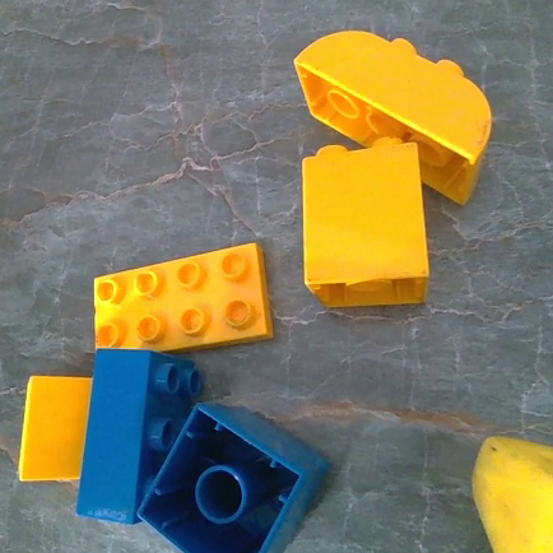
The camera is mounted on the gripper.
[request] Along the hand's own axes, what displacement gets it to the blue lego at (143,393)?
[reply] Left: 23 millimetres; down: 20 millimetres; forward: 45 millimetres.
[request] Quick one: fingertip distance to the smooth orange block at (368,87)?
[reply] 111 millimetres.
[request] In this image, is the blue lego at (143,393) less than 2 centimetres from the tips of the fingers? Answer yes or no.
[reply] No.
